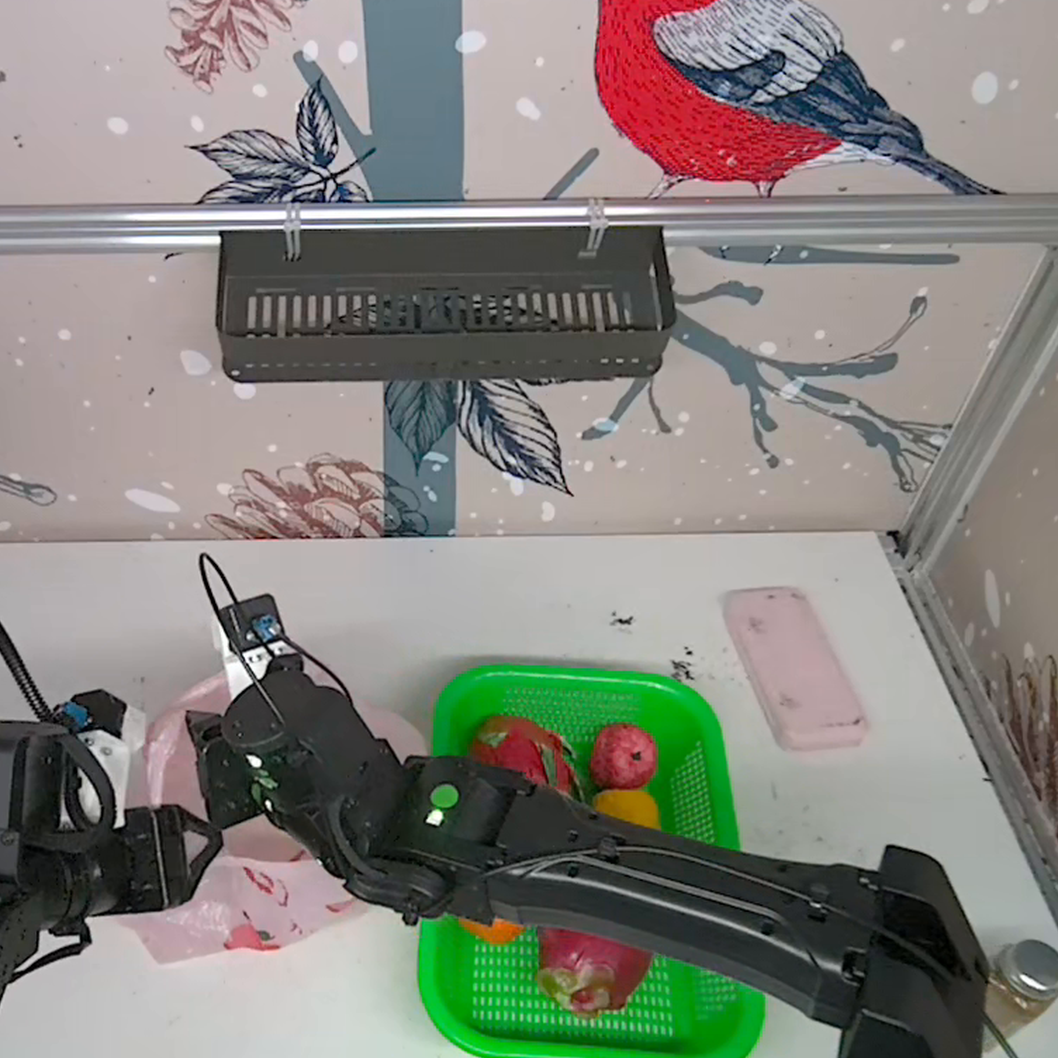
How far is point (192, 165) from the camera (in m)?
0.946
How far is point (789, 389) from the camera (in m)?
1.141
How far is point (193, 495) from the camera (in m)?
1.252
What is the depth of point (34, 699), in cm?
66.7
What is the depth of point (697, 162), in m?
0.955
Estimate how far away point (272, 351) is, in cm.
94.2
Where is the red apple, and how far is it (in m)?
(623, 753), 0.972 m
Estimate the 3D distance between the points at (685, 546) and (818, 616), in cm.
17.9
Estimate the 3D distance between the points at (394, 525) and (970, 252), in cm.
67.0
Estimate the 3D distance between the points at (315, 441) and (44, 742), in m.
0.685
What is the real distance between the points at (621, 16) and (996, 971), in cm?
83.8
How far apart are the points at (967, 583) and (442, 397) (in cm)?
65.5
